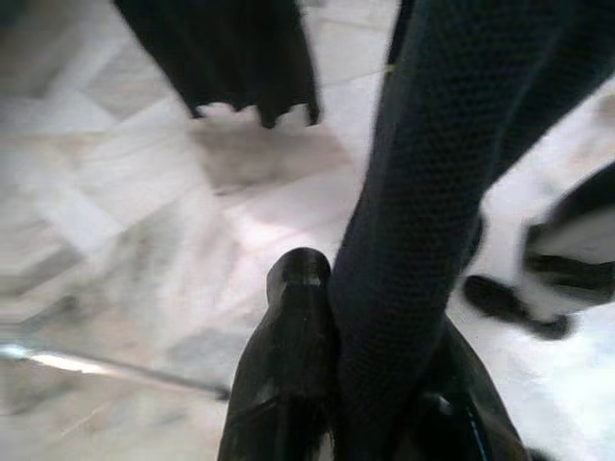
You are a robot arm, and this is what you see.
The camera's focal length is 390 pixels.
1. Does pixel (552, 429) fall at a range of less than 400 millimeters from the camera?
No
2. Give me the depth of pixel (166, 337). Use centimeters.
84.3
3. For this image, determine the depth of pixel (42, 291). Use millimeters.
919
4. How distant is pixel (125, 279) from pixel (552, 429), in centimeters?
89.5
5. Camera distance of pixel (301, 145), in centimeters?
92.9
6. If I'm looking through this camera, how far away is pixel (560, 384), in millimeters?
672
